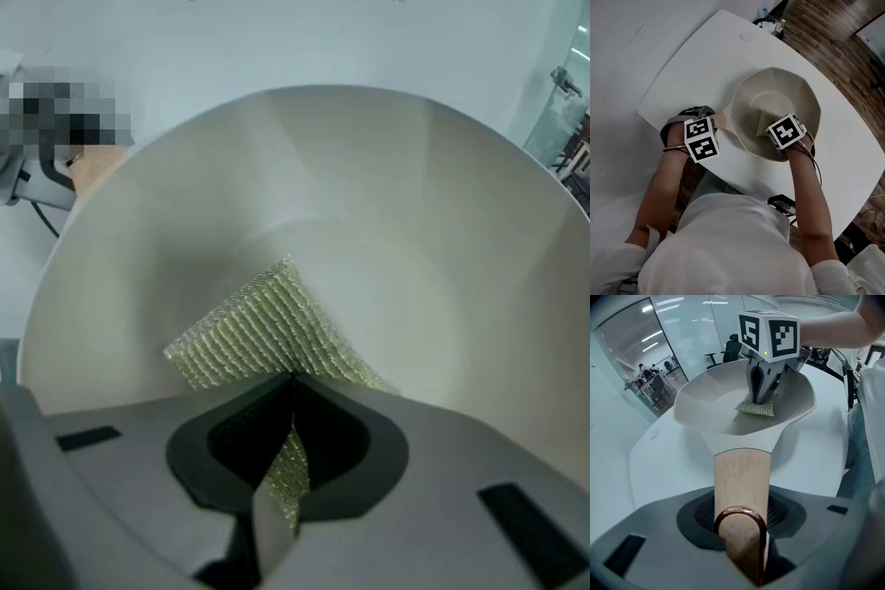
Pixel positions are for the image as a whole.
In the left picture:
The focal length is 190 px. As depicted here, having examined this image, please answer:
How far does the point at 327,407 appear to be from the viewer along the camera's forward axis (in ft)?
0.255

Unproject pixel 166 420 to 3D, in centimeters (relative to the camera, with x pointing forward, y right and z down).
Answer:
(5.3, -4.2, 4.2)

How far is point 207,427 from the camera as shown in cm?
5.4

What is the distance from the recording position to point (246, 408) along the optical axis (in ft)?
0.236

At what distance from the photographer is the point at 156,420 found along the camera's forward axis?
0.168 feet

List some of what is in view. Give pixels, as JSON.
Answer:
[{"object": "yellow-green mesh scrubber", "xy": [268, 331]}]

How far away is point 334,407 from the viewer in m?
0.074

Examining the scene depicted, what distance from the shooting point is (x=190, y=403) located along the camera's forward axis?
0.223 ft

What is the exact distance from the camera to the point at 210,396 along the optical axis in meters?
0.077

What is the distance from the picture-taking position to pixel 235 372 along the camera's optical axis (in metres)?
0.126
